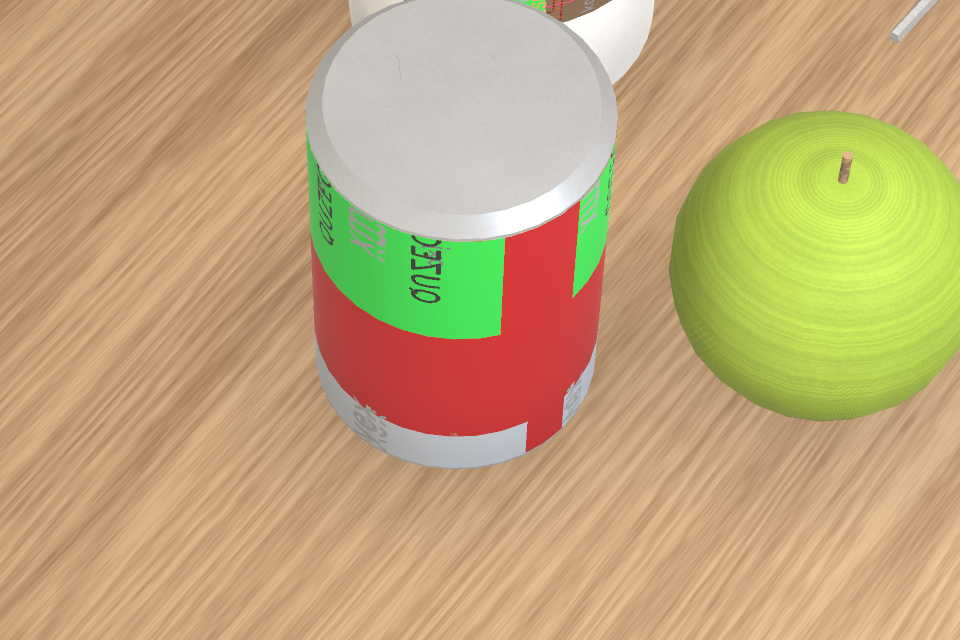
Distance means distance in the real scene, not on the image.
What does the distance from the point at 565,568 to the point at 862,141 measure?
0.13 metres

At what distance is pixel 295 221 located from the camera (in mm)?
828

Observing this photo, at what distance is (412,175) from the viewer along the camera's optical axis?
0.70m

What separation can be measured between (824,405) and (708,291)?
0.04m

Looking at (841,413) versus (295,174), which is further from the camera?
(295,174)

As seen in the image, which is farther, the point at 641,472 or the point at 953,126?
the point at 953,126

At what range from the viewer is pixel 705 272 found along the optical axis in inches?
29.74

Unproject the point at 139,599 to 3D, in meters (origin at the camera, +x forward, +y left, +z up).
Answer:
(0.761, 0.086, -0.070)

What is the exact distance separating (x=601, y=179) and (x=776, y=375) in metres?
0.08

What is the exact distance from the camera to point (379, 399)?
2.500ft

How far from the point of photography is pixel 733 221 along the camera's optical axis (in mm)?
750

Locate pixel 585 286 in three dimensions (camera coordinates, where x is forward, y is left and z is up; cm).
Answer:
(74.1, -2.6, 0.8)

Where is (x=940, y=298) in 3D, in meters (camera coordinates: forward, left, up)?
(0.748, -0.114, 0.005)

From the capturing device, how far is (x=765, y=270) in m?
0.74

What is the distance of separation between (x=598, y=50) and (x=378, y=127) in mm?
144

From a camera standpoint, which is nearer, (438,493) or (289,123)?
(438,493)

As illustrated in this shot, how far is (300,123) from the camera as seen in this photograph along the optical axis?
2.778ft

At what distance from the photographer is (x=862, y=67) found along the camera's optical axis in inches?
33.96

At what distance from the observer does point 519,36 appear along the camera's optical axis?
0.72 metres

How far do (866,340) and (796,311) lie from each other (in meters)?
0.02

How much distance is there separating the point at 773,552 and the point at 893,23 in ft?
0.59
